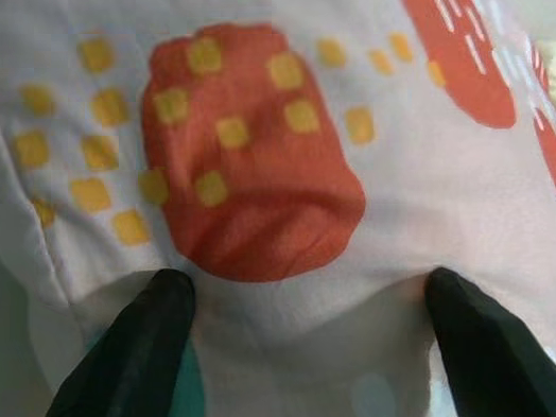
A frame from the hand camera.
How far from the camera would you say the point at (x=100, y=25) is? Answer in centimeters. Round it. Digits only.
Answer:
10
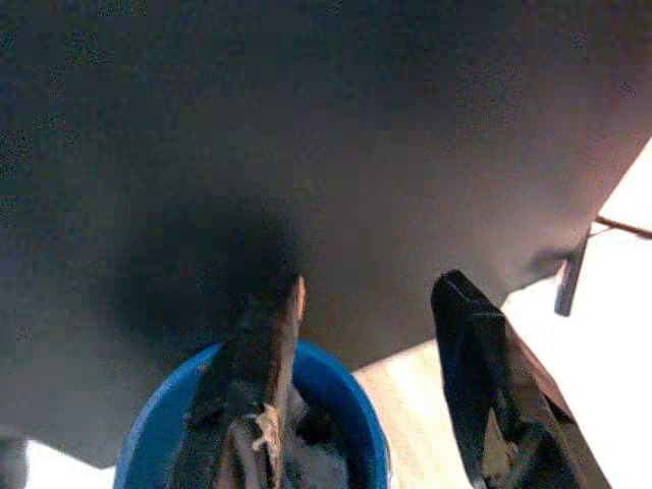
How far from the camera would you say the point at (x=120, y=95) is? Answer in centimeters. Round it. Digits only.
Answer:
25
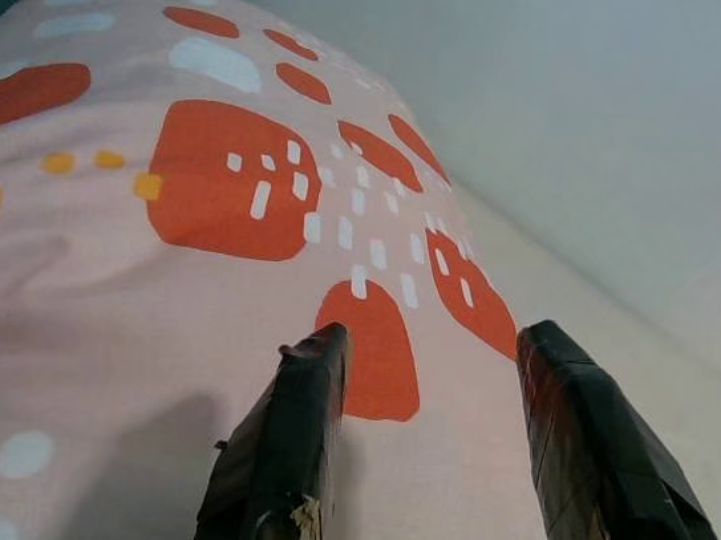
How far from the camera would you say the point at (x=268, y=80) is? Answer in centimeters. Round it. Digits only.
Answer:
27
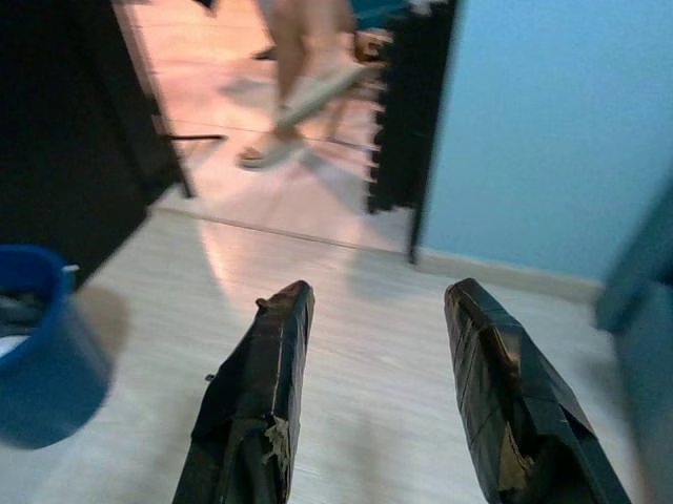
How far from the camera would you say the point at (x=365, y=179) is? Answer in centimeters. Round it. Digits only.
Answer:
130
